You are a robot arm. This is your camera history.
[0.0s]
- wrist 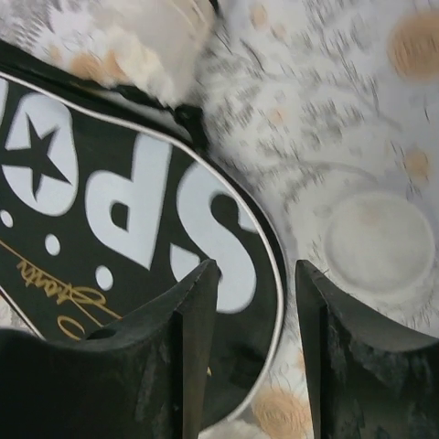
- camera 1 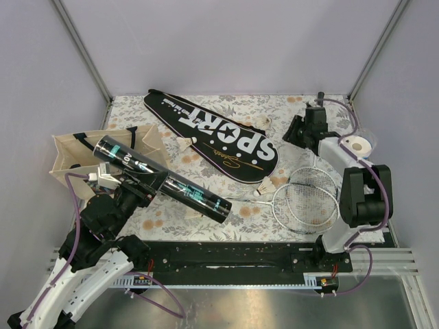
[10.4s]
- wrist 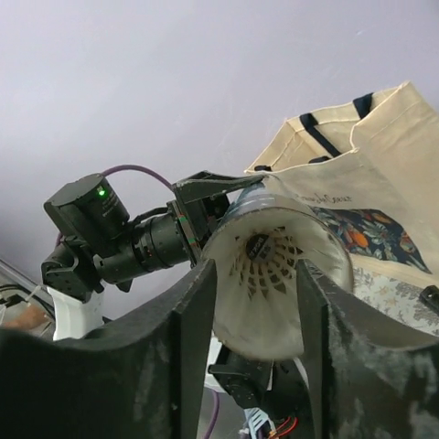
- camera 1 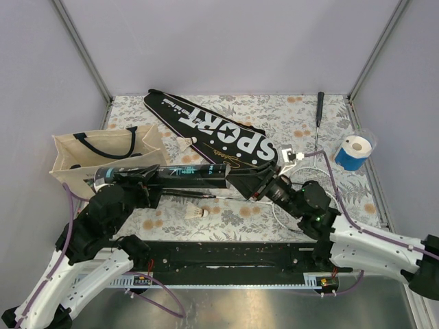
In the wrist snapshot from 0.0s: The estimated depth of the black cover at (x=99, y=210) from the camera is 290 mm.
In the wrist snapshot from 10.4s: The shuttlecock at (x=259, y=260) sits 29 mm from the gripper's fingertips.
